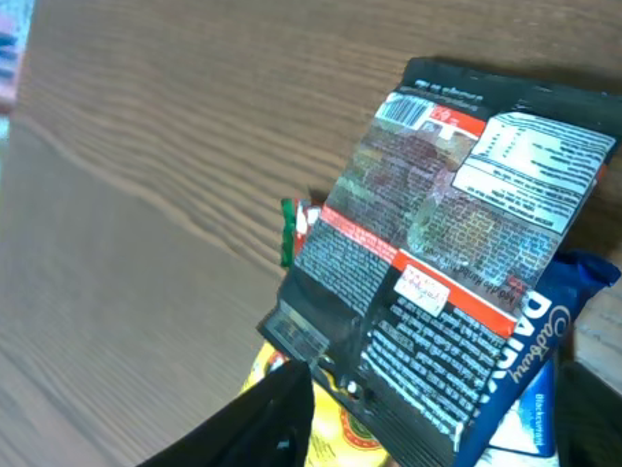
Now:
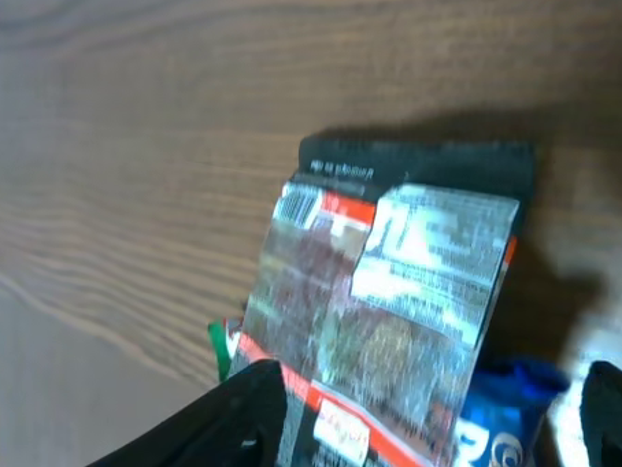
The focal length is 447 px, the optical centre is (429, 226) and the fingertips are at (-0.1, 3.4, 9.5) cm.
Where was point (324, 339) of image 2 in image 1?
[419, 217]
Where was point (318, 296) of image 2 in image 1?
[418, 184]
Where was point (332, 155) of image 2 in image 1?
[443, 76]
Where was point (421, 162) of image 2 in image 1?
[532, 96]
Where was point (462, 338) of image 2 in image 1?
[550, 228]
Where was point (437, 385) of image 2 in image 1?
[520, 261]
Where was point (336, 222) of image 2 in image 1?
[445, 129]
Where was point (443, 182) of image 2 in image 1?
[549, 115]
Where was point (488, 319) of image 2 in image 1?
[574, 218]
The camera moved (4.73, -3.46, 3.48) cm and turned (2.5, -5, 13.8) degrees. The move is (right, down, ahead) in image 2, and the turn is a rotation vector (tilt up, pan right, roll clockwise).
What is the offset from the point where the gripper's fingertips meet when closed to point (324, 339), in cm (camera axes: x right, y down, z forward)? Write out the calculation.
Match in image 1: (419, 217)
Lens distortion: small
Corrected for the turn = (419, 217) rotated by (-2.5, 5, -13.8) degrees = (458, 234)
Shift in x = 458 - 324 = 134 px
Pixels from centre = 458 - 429 = 29 px
Depth = (focal length * move right - pixels from centre * move ahead) / shift = (447 * 4.73 - 29 * 3.48) / 134 = (2114.31 - 100.92) / 134 = 2013.39 / 134 = 15.0 cm
Right of the camera = (x - centre x) * depth / focal length = (324 - 429) * 15.0 / 447 = -3.5 cm
Down from the camera = (y - centre y) * depth / focal length = (339 - 226) * 15.0 / 447 = 3.8 cm
From the fingertips = (right, down, depth) - fingertips = (-3.5, 3.8, 15.0) - (-0.1, 3.4, 9.5) = (-3.4, 0.4, 5.5) cm
Between the fingers? no
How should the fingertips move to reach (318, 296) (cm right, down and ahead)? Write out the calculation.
Match in image 1: (418, 184)
Lens distortion: small
Corrected for the turn = (418, 184) rotated by (-2.5, 5, -13.8) degrees = (449, 203)
Shift in x = 449 - 318 = 131 px
Pixels from centre = 449 - 429 = 20 px
Depth = (focal length * move right - pixels from centre * move ahead) / shift = (447 * 4.73 - 20 * 3.48) / 131 = (2114.31 - 69.6) / 131 = 2044.71 / 131 = 15.6 cm
Right of the camera = (x - centre x) * depth / focal length = (318 - 429) * 15.6 / 447 = -3.9 cm
Down from the camera = (y - centre y) * depth / focal length = (296 - 226) * 15.6 / 447 = 2.4 cm
From the fingertips = (right, down, depth) - fingertips = (-3.9, 2.4, 15.6) - (-0.1, 3.4, 9.5) = (-3.8, -1.0, 6.1) cm
Between the fingers? no
